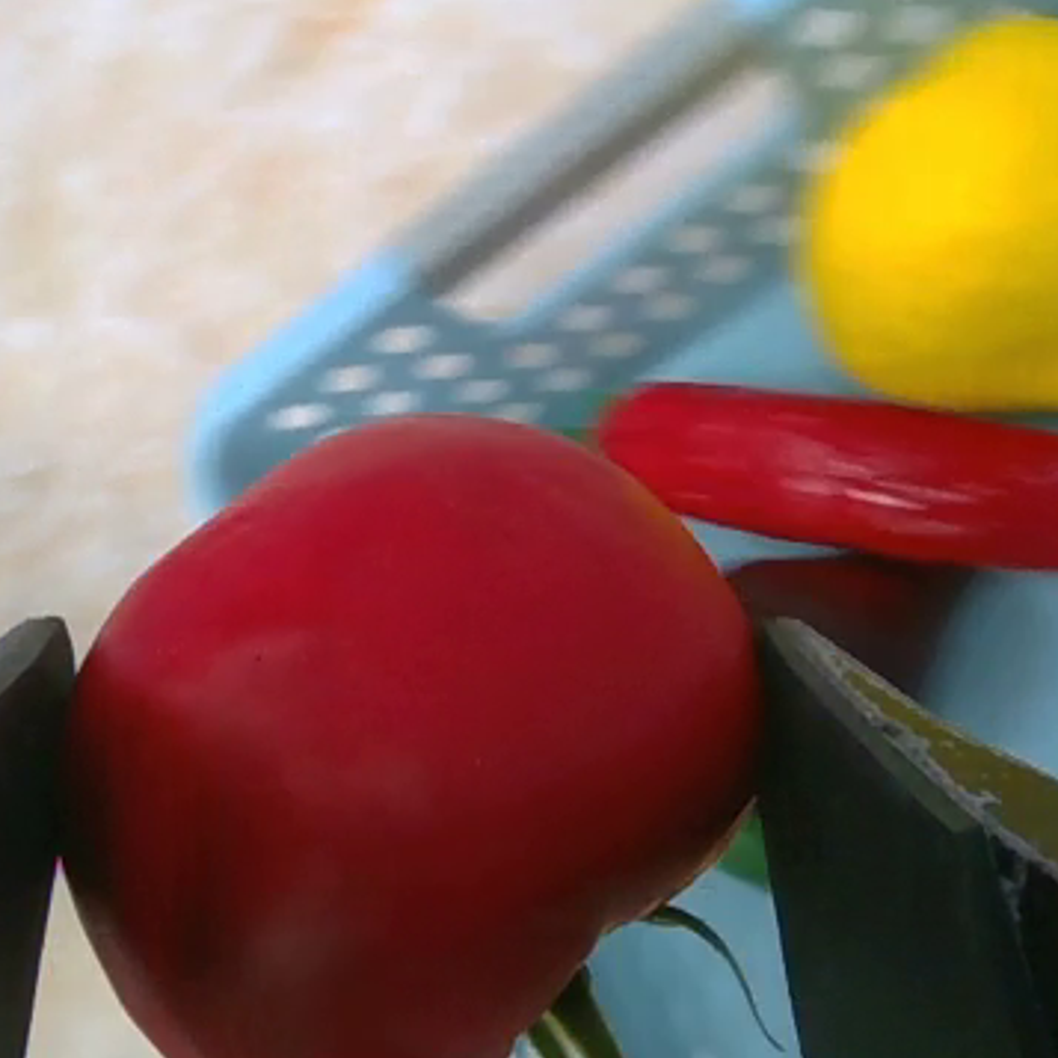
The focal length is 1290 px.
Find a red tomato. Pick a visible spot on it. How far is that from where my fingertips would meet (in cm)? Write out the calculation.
Where the fingertips would meet: pixel (423, 645), depth ≈ 14.9 cm
Red tomato: pixel (416, 703), depth ≈ 11.1 cm
Forward = object depth - fingertip depth = 11.1 - 14.9 = -3.8 cm
Right of the fingertips ≈ 0.0 cm
Down from the fingertips ≈ 0.0 cm
Distance = sqrt(forward^2 + right^2 + down^2) = sqrt((-3.8)^2 + 0.0^2 + 0.0^2) = 3.8 cm
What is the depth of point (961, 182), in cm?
21.4
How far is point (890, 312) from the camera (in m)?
0.23
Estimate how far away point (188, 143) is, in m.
0.43
